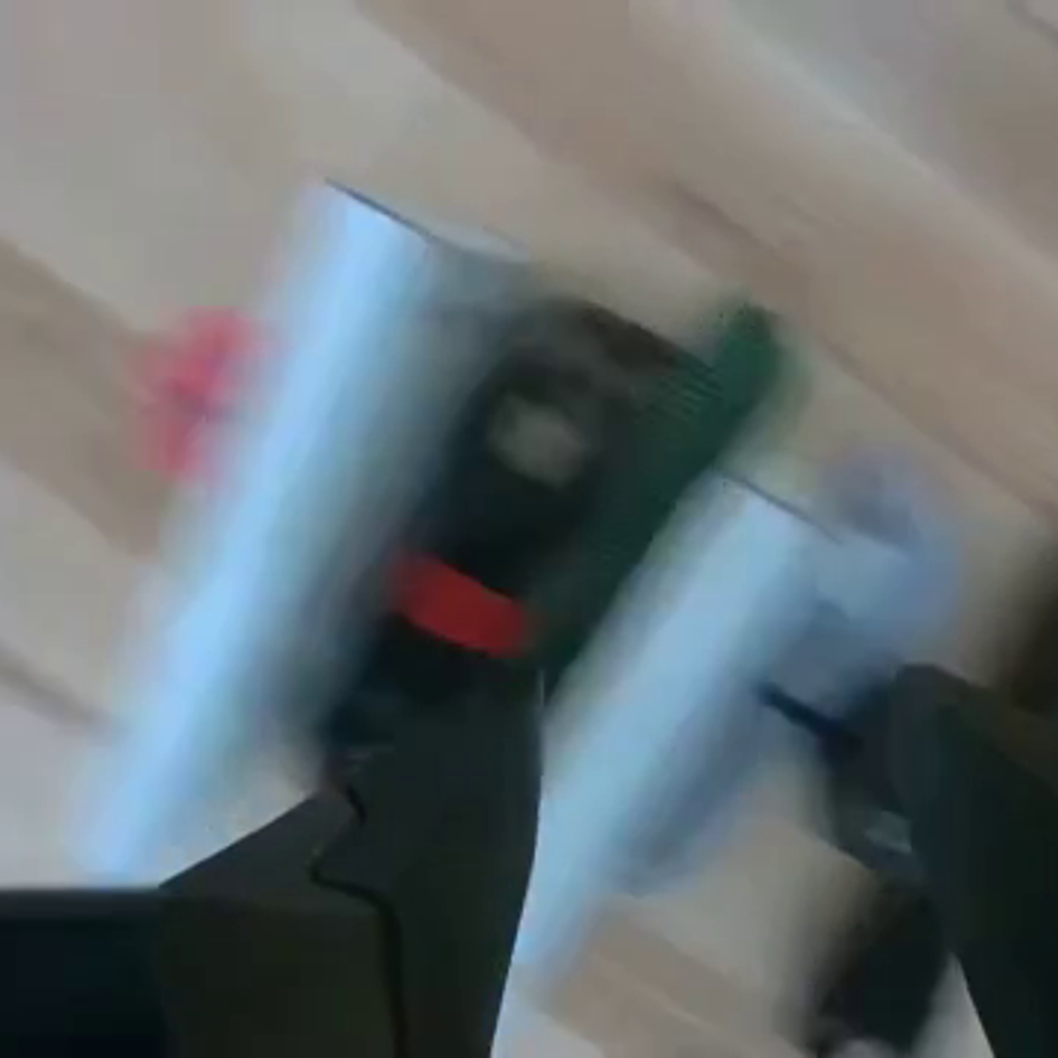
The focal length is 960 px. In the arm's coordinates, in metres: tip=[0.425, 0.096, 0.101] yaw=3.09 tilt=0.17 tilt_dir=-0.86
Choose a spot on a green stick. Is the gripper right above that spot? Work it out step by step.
Green stick: pixel (689, 412)
Spot straight below the gripper: (730, 625)
Offset right in the picture: about -0.011 m
Offset up in the picture: about 0.021 m
Picture right, in the arm's axes = (cos(yaw), sin(yaw)) = (cos(3.09), sin(3.09)) = (-0.999, 0.052)
Picture up, in the arm's axes = (-sin(yaw), cos(yaw)) = (-0.052, -0.999)
Move = offset right * picture right + offset up * picture up = -0.011 * (-0.999, 0.052) + 0.021 * (-0.052, -0.999) = (0.010, -0.022) m
New position = tip + move = (0.425, 0.096) + (0.010, -0.022) = (0.435, 0.074) m
Length of the move = sqrt(0.010^2 + (-0.022)^2) = 0.024 m
Lined up (within 0.02 m)? 0.024 >= 0.02, so no
